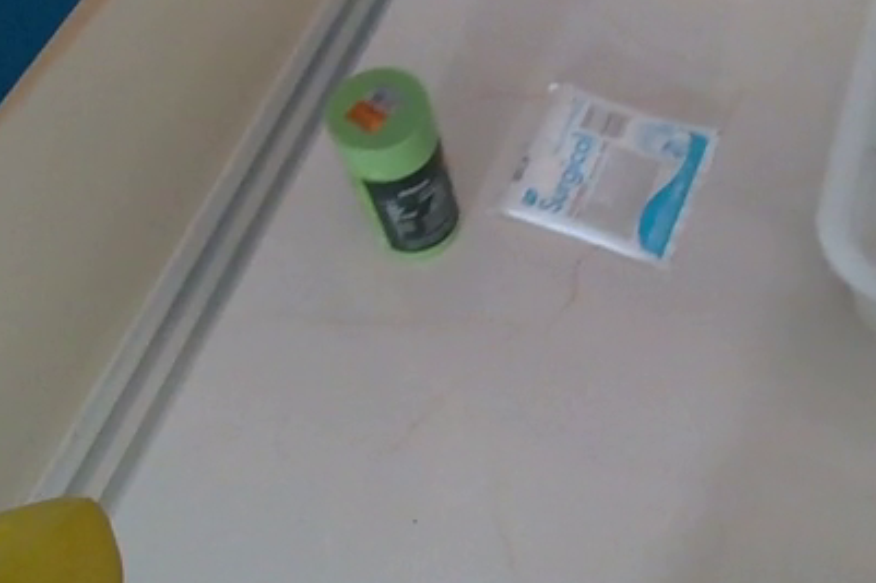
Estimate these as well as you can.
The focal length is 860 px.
In a horizontally flipped copy of this photo, is the packet at (608, 171) to the right or left of the green bottle at (396, 162)? -> Left
If the arm slides the green bottle at (396, 162) to the right in the image, does that move it toward or away from the packet at (608, 171)? -> Toward
